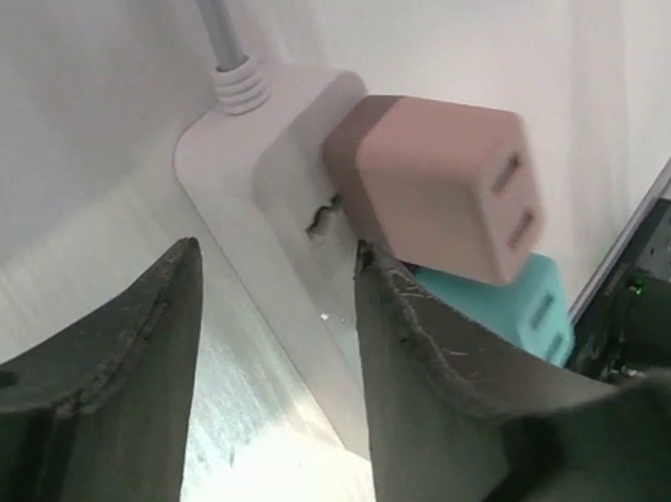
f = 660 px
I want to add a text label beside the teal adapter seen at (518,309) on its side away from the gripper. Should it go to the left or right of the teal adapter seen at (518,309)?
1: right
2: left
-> 1: right
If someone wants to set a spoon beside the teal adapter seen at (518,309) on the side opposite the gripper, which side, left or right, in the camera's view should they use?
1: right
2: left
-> 1: right
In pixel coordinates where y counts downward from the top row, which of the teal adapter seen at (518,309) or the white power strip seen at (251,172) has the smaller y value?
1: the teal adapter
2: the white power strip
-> 2: the white power strip
